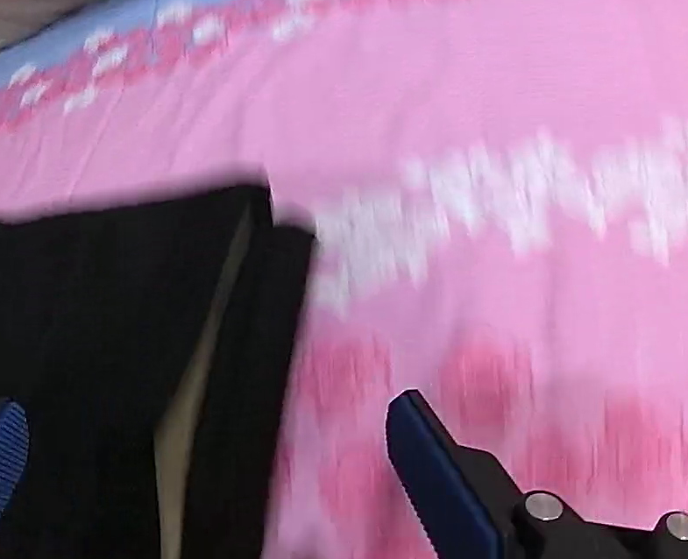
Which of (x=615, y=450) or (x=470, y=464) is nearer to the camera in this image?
(x=470, y=464)

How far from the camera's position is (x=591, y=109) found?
0.264 m

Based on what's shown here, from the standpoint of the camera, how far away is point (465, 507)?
8.5cm

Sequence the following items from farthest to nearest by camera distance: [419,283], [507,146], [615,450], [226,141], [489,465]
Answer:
1. [226,141]
2. [507,146]
3. [419,283]
4. [615,450]
5. [489,465]

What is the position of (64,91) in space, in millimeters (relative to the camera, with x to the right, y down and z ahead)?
(-251, -175, 425)

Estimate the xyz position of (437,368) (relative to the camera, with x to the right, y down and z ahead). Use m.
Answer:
(0.037, 0.034, 0.205)

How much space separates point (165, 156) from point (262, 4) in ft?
0.594

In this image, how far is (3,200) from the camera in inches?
13.64

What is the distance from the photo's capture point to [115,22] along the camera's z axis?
1.577ft

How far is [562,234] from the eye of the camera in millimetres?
227

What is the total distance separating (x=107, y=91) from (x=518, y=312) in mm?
369

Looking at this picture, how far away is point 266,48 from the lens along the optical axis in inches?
14.45

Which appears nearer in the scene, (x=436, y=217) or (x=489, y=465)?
(x=489, y=465)

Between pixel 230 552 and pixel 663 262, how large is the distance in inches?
8.19

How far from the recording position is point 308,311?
0.233 metres

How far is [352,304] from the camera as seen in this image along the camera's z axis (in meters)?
0.230

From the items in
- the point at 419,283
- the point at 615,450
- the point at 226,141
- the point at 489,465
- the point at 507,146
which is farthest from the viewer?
the point at 226,141

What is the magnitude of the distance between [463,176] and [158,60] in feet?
0.951

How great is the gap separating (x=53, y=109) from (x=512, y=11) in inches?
15.22

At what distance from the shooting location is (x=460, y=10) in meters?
0.339

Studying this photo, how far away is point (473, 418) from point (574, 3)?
29.4 centimetres

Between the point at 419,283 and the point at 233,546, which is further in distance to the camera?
the point at 419,283

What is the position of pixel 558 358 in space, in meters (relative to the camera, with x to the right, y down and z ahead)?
(0.084, 0.030, 0.196)
